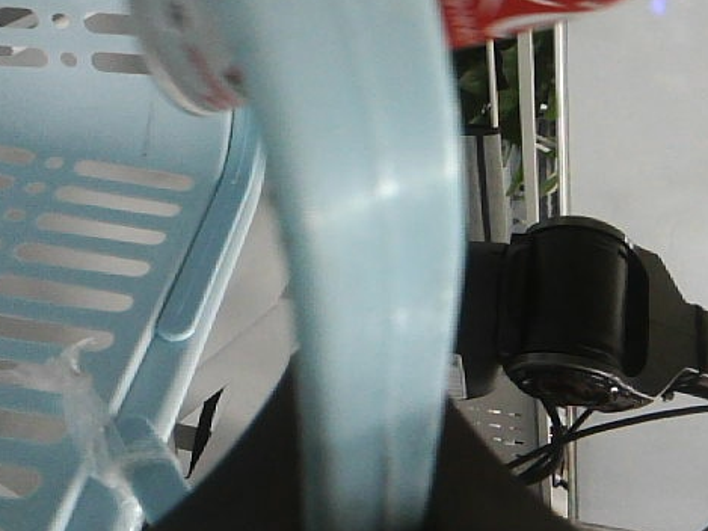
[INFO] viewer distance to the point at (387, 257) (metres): 0.07
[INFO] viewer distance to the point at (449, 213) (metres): 0.07
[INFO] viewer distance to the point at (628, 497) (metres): 1.48
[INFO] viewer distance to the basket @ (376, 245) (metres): 0.07
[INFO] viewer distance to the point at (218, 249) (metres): 0.31
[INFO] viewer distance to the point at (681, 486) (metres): 1.43
